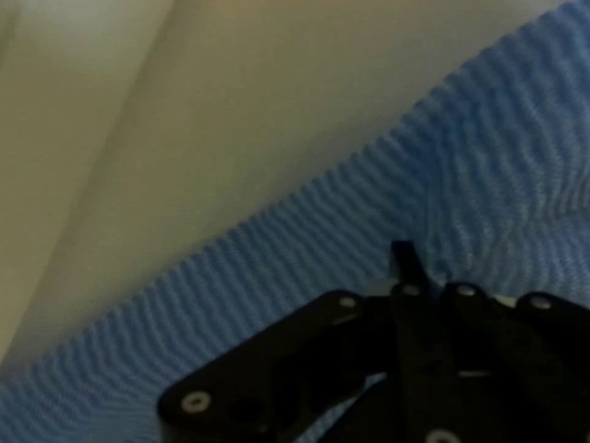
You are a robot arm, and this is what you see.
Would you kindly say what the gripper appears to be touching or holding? A blue striped cloth
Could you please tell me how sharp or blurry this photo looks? Somewhat blurry and dim
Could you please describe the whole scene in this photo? A black gripper with visible screws reaches in from the bottom of the view and meets a blue cloth with fine, wavy stripes, which is gathered near the gripper's tip. The cloth stretches diagonally across the photo, with a plain, pale beige surface behind it at the upper left.
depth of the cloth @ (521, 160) Measured from the camera, the cloth @ (521, 160) is 13.9cm away.
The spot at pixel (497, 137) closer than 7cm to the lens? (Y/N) N.
